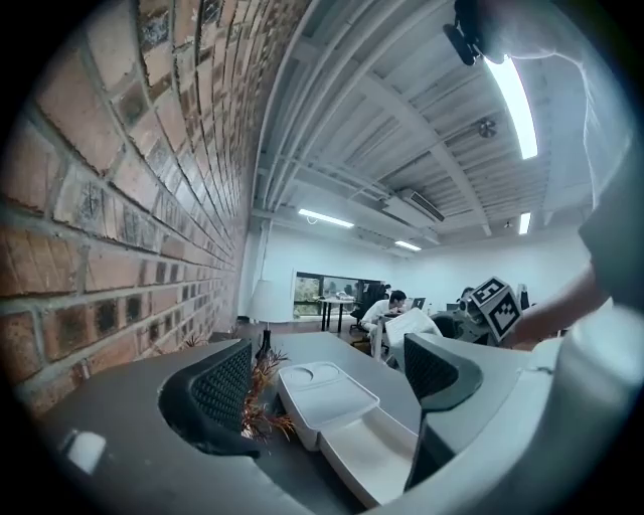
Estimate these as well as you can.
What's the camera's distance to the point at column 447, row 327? Roughly 9.4 in.
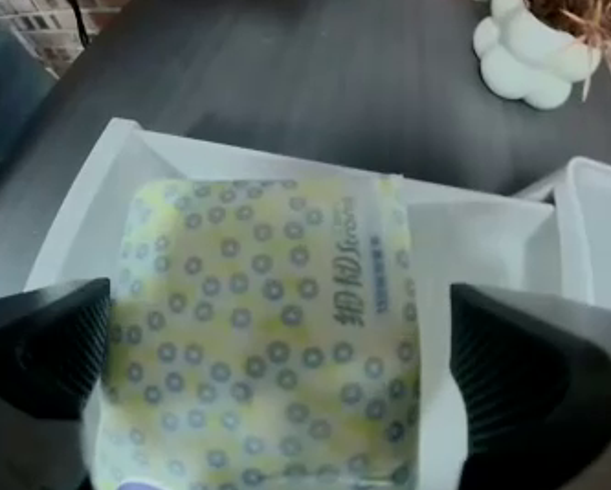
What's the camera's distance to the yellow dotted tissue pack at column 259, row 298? Roughly 3.9 in.
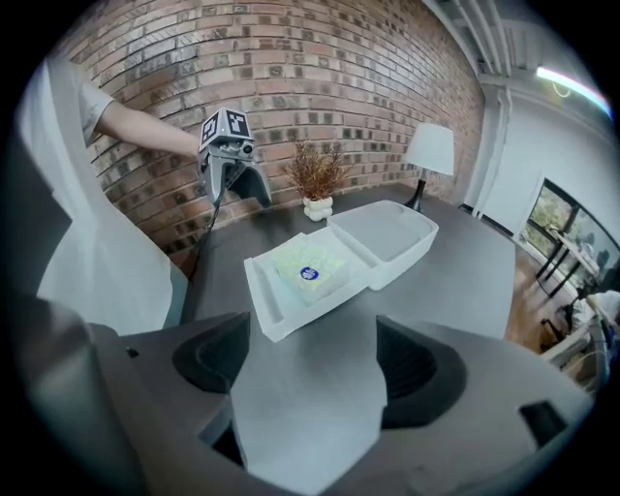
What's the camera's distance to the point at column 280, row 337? Roughly 8.8 in.
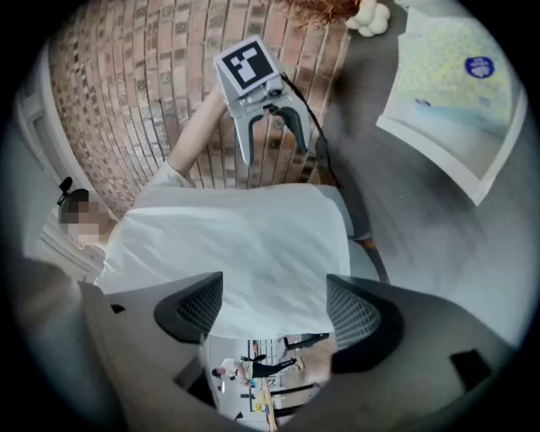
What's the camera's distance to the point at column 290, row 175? Roughly 24.4 in.
